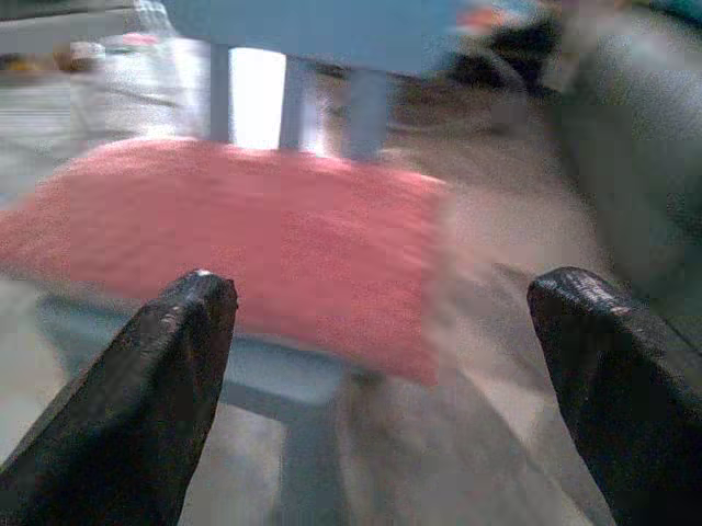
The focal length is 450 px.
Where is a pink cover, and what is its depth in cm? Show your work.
Pixel: (325, 243)
Edge pixels: (50, 180), (432, 281)
Span in the image = √((432 − 50)² + (281 − 180)²) = 395 px
True span ≈ 39.7 cm
Depth = focal length × true span / span in the image = 450 × 39.7 / 395 = 45.2 cm
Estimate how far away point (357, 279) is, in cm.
38.9
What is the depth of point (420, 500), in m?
0.60
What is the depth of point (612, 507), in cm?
7.4
